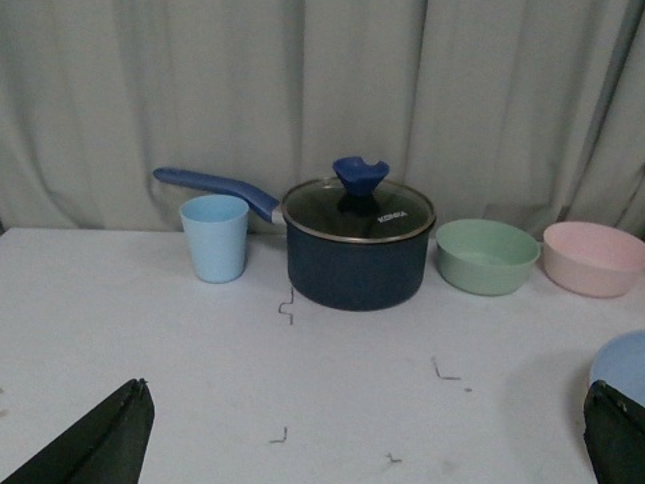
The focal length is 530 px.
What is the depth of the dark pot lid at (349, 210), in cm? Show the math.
Real span: about 16.6 cm
Edges: (281, 206), (434, 216)
Span in the image = sqrt((434 - 281)^2 + (216 - 206)^2) = 153 px
Distance from the camera = focal length * real span / span in the image = 530 * 16.6 / 153 = 57.5 cm
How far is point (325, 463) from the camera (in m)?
0.409
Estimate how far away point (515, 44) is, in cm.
56.0
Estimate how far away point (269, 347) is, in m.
0.529
